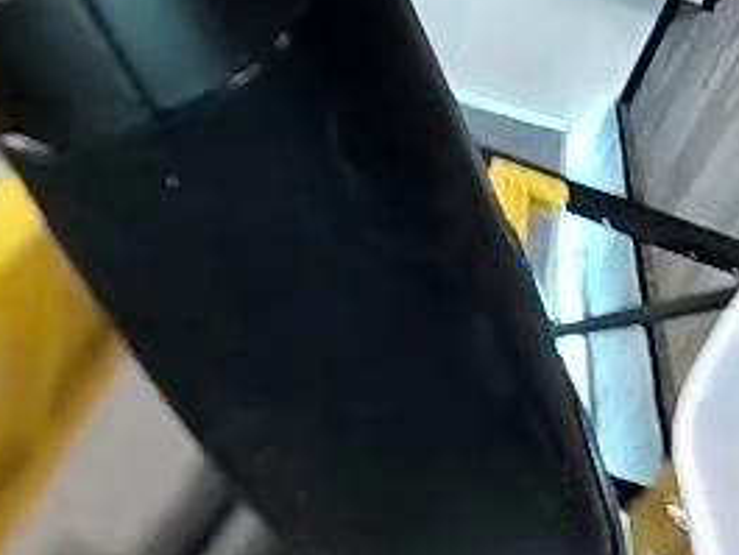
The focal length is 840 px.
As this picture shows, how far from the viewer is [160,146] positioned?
5.6 centimetres

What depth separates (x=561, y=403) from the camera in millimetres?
82

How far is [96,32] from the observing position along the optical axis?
51 millimetres

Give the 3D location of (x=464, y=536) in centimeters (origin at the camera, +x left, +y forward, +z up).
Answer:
(-0.9, 8.3, -2.4)

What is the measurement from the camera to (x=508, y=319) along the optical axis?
0.074 m

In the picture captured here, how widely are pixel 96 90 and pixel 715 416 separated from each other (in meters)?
0.430

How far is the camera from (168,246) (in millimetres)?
61

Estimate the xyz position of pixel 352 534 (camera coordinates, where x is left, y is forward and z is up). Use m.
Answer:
(0.001, 0.080, -0.023)

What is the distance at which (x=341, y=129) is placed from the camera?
2.32 inches

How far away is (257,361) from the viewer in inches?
2.68

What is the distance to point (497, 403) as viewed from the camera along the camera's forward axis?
75 millimetres

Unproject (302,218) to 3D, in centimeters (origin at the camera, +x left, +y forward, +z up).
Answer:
(0.5, 6.1, 0.4)

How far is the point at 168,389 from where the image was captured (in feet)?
0.225
